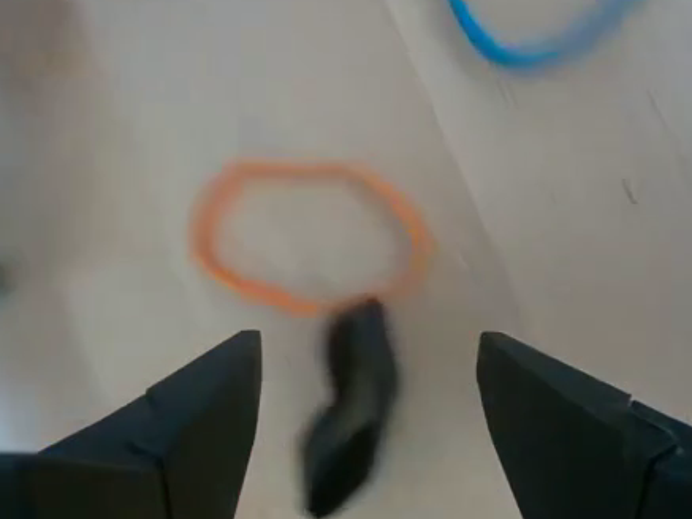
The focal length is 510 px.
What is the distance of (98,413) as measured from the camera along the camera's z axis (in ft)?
0.572

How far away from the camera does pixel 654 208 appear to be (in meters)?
0.126

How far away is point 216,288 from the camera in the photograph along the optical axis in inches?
6.29

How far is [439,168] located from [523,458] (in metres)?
0.078

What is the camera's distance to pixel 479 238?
138 millimetres

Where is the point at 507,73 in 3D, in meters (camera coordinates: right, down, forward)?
(0.041, -0.048, 0.134)

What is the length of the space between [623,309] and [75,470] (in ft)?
0.416

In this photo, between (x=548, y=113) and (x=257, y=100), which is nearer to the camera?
(x=548, y=113)

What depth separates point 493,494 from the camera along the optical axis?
139mm

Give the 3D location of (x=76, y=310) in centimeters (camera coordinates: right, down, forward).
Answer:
(-9.5, 1.8, 17.5)

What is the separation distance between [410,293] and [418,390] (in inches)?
1.07

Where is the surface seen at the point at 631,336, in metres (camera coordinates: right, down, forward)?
(0.070, 0.019, 0.129)

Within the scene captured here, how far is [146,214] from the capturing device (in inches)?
6.53

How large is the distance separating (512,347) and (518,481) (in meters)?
0.024

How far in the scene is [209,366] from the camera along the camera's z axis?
0.084 m

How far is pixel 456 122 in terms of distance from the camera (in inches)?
5.43

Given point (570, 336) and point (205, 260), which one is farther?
point (205, 260)

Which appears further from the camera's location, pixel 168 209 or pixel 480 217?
pixel 168 209

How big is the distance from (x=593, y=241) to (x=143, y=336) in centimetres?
13.8

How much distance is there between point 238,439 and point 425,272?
0.074 meters

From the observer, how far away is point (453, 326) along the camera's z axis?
5.52 inches
